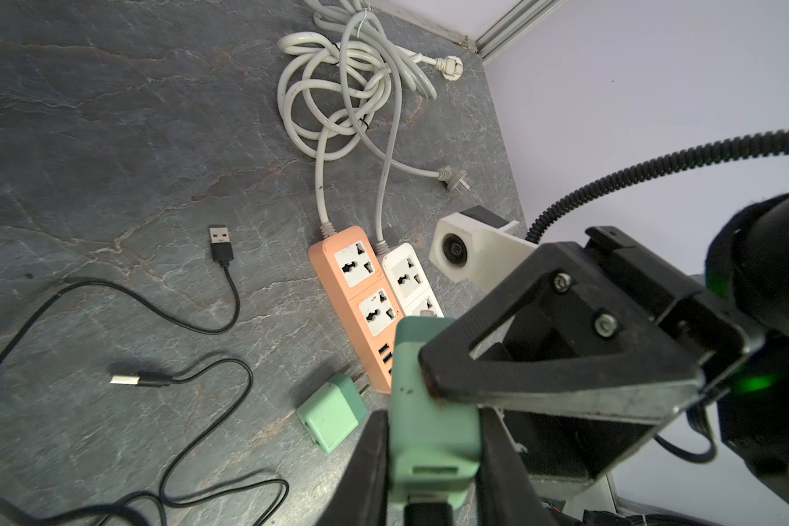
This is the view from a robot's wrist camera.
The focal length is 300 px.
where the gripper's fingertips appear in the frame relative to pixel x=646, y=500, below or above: above
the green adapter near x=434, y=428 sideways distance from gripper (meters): 0.002 to the right
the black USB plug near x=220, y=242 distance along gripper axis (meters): 0.150
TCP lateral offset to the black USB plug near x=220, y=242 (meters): 0.160 to the left
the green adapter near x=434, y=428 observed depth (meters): 0.072
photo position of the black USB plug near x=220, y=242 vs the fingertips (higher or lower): higher
